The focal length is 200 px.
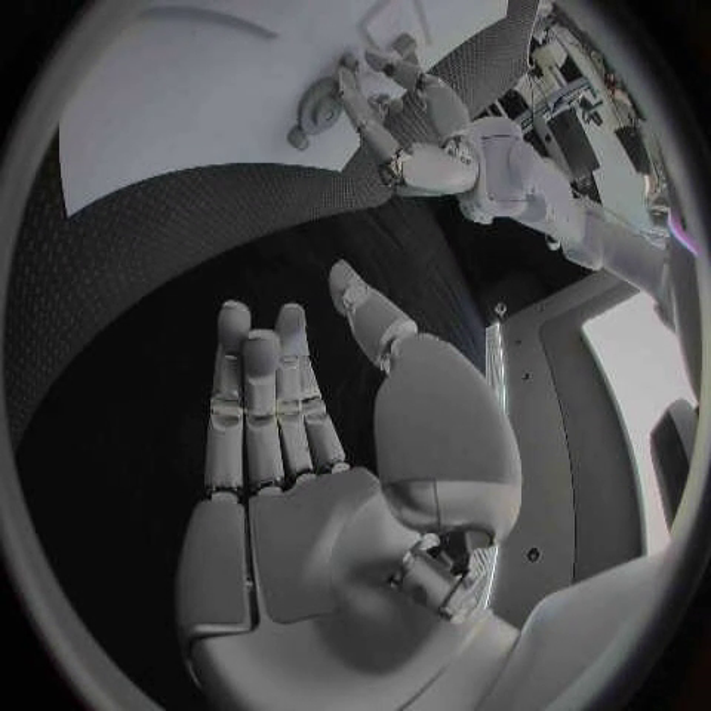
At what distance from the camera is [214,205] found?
0.180 meters

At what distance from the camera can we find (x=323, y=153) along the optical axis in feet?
0.791

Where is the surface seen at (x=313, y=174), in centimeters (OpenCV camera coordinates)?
(-6.3, -24.7, 28.3)

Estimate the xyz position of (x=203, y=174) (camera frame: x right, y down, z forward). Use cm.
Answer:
(-14.7, -14.5, 13.5)

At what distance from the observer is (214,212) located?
0.189 metres

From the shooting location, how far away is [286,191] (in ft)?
0.899

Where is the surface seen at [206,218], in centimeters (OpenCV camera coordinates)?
(-17.7, -13.5, 18.5)

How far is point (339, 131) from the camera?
218 mm

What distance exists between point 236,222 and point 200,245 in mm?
59

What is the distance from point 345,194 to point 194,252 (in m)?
0.370

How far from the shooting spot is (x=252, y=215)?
255mm

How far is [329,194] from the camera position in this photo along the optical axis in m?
0.385

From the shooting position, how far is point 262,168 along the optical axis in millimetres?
196

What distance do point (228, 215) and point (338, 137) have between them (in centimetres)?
18.2

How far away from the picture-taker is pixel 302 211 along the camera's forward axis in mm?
363
